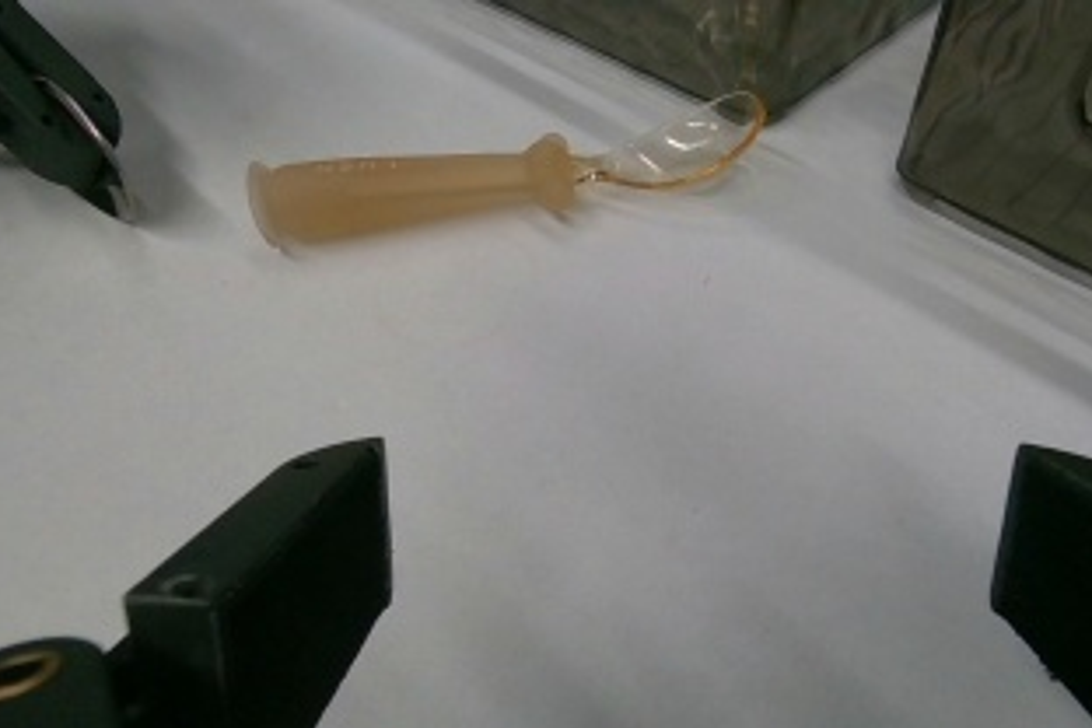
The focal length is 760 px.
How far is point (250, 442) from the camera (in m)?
0.161
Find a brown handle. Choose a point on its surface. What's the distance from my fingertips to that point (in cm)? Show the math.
Where the fingertips would meet: pixel (675, 464), depth ≈ 11.2 cm
Brown handle: pixel (323, 201), depth ≈ 18.7 cm
Ahead = object depth − fingertip depth = 18.7 − 11.2 = 7.5 cm
Right of the fingertips ≈ -8.1 cm
Down from the fingertips ≈ -6.0 cm
Straight-line distance = √(ahead² + right² + down²) = √(7.5² + (-8.1)² + (-6.0)²) = 12.6 cm
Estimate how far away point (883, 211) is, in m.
0.189
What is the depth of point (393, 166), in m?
0.190
